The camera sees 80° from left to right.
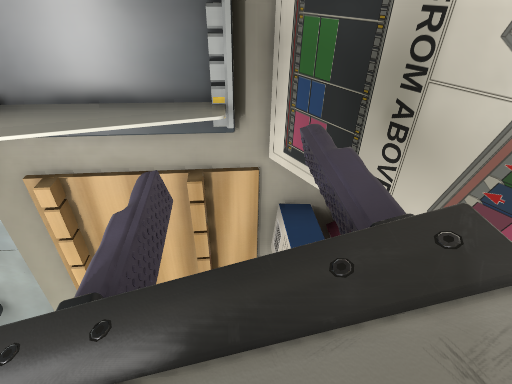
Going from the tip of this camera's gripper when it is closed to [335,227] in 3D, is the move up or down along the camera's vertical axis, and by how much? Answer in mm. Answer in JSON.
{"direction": "down", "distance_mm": 57}

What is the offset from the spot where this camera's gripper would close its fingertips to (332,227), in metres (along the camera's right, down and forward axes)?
(0.108, 0.058, 0.232)

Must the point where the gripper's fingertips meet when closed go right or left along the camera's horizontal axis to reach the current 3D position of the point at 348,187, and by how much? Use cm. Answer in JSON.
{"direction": "right", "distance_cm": 4.1}

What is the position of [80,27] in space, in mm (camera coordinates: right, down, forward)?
(-135, -127, 235)

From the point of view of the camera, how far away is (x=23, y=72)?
0.249 meters

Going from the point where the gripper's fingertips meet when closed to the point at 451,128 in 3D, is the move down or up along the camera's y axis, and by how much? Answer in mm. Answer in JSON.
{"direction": "up", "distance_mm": 22}

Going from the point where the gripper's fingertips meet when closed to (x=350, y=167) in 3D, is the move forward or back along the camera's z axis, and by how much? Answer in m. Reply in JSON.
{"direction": "back", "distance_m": 0.045}

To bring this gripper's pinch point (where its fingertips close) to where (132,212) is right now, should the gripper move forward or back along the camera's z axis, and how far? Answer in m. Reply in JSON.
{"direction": "back", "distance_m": 0.032}

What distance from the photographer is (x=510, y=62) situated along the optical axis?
5.48 inches

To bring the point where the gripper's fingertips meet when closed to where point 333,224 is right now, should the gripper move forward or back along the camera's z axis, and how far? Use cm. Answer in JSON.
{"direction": "forward", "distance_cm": 23.5}

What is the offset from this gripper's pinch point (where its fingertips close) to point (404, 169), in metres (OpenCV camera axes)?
(0.108, -0.002, 0.048)

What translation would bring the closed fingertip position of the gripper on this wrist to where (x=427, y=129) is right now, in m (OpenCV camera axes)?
(0.112, -0.024, 0.028)

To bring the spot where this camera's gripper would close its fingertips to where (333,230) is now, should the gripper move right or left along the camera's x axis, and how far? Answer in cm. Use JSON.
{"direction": "right", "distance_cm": 10.8}

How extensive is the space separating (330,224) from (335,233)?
0.018 m

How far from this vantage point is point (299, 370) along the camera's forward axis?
46mm

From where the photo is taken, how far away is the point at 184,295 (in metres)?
0.064

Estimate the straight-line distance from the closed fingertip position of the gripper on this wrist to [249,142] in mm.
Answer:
170

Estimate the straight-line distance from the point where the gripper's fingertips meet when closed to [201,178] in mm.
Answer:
166
